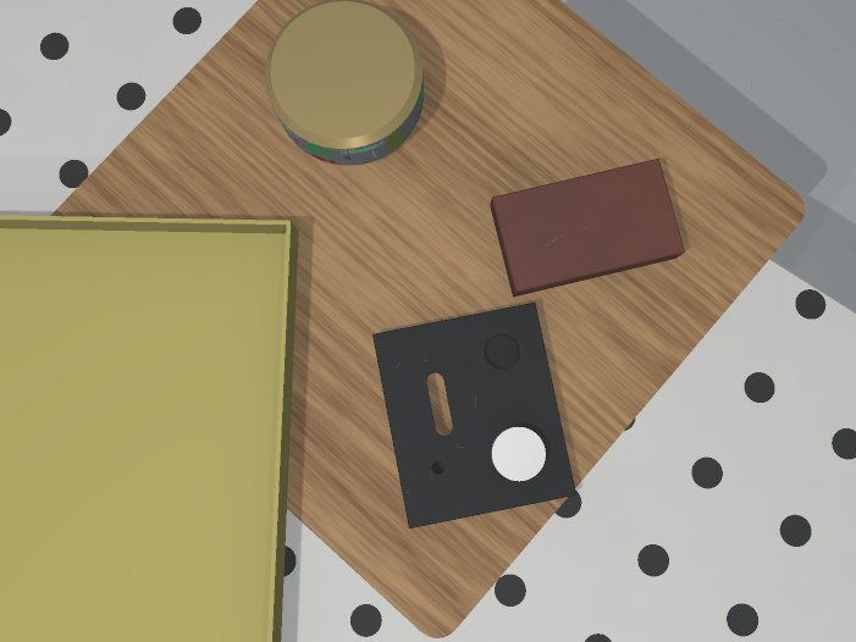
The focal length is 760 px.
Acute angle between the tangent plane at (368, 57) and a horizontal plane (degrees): 0
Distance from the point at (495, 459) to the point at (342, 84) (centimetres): 21.4
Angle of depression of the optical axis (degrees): 83
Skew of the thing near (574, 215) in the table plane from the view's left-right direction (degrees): 13
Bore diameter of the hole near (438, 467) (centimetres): 0.7
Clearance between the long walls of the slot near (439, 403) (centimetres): 0.9
